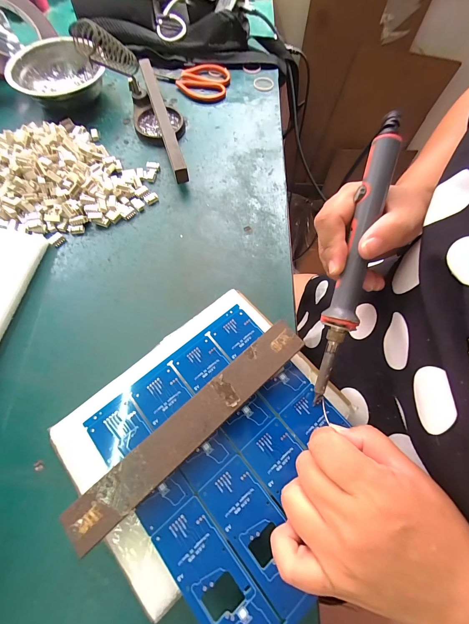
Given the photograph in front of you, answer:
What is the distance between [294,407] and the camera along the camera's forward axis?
0.221m

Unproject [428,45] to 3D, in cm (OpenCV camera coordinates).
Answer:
(40.9, -56.3, 56.9)

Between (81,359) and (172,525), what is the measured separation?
16.1 cm

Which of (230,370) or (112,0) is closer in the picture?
(230,370)

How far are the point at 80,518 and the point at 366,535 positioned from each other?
0.174 m

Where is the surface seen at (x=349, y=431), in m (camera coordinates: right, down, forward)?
(0.084, 0.087, 0.197)

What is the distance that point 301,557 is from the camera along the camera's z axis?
0.157m

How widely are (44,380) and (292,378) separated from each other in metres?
0.226

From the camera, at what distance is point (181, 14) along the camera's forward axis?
43.9cm

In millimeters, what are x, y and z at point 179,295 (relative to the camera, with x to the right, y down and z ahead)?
(-58, -18, 283)

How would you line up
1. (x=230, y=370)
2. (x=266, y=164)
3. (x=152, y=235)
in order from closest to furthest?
(x=230, y=370) < (x=152, y=235) < (x=266, y=164)

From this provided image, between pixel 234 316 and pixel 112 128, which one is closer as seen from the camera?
pixel 234 316

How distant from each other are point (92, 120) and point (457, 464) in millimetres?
534

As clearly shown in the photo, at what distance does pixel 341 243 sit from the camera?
196mm

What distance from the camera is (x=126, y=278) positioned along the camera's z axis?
0.958 feet

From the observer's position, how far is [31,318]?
27.1cm

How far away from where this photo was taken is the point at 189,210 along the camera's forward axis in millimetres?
328

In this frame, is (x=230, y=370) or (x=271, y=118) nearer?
(x=230, y=370)

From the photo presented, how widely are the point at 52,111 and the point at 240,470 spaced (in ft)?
1.663

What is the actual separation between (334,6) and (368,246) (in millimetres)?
631

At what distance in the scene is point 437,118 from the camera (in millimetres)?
706

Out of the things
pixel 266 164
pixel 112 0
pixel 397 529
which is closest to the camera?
pixel 397 529

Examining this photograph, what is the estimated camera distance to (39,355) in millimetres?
257
